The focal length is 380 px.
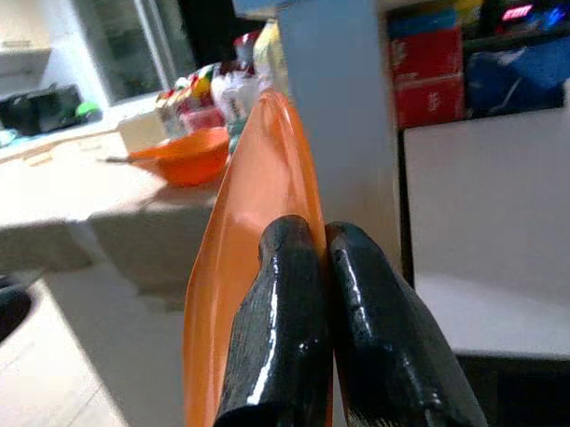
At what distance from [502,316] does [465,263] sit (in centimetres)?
8.1

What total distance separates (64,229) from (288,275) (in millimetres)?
641

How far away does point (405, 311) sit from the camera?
6.3cm

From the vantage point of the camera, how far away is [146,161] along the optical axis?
1.885 ft

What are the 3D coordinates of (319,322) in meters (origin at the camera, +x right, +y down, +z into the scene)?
(0.006, 0.018, 0.062)

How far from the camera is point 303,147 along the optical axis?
0.105m

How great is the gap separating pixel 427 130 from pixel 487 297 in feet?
1.983

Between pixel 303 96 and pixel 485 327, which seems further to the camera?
pixel 303 96

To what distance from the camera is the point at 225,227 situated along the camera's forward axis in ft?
0.737

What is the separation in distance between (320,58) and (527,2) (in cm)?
78.3

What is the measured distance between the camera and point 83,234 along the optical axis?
1.952 feet

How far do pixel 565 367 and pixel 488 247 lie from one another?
0.513ft

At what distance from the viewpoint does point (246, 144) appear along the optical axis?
0.189 m

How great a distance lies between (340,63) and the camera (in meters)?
0.353

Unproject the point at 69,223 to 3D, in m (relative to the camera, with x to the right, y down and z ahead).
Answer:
(-0.342, 0.015, 0.596)

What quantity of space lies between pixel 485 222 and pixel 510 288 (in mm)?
125

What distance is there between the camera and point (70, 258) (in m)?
0.627

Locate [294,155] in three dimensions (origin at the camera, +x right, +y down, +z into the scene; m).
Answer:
(0.003, -0.017, 0.107)

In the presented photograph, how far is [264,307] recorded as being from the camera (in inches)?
2.50

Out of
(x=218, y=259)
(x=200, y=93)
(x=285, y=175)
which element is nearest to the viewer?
(x=285, y=175)

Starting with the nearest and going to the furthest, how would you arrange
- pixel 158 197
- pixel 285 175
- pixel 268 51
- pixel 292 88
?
pixel 285 175 → pixel 292 88 → pixel 158 197 → pixel 268 51

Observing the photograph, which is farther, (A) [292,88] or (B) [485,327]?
(A) [292,88]

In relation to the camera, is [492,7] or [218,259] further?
[492,7]
